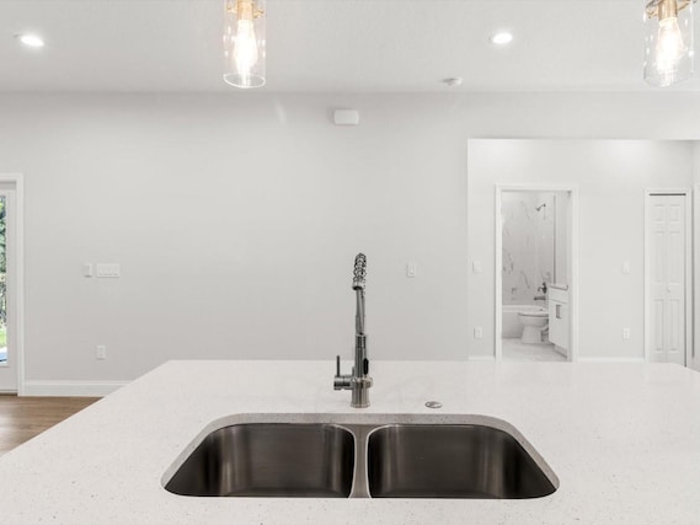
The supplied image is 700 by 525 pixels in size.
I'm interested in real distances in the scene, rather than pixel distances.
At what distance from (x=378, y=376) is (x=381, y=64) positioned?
8.45 feet

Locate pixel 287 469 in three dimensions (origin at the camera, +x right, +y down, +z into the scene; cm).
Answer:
(-15, 50, 113)

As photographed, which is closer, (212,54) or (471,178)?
(212,54)

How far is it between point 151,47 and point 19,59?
105 centimetres

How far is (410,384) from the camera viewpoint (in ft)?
4.50

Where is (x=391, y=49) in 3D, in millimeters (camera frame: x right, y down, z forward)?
(275, -1396, 3085)

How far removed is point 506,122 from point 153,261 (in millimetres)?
3187

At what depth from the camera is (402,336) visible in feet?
13.0

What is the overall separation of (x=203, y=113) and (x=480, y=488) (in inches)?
146

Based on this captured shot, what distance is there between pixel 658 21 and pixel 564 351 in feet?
16.2

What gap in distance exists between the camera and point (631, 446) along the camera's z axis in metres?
0.91

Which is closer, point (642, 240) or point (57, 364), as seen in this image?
point (57, 364)

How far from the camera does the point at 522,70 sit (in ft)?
11.2

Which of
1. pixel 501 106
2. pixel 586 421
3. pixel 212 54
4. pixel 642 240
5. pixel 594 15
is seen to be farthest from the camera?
pixel 642 240

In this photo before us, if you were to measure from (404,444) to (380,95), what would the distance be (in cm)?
335

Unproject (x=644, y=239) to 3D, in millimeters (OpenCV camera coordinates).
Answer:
(3071, -245, 4881)

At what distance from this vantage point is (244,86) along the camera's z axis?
4.62ft

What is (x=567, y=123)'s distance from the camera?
3.89 m

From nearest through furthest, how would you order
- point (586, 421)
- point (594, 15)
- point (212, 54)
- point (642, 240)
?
1. point (586, 421)
2. point (594, 15)
3. point (212, 54)
4. point (642, 240)

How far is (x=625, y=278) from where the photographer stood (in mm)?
4934

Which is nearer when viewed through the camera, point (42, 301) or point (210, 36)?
point (210, 36)

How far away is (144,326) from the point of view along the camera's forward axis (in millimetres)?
4029

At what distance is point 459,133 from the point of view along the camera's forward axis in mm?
3919
